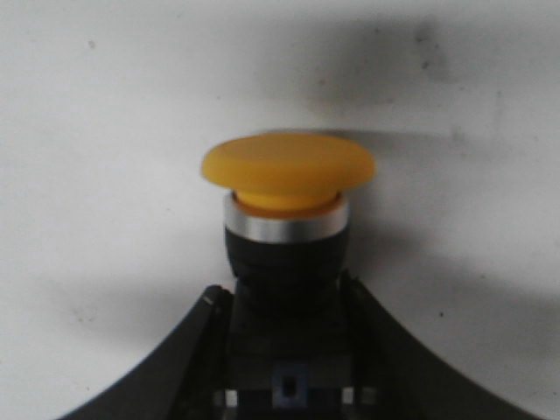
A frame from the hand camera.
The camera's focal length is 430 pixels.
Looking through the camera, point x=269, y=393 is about 92 millimetres away.
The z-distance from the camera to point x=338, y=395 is 98 millimetres.
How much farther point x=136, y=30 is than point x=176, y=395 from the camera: 53 millimetres.
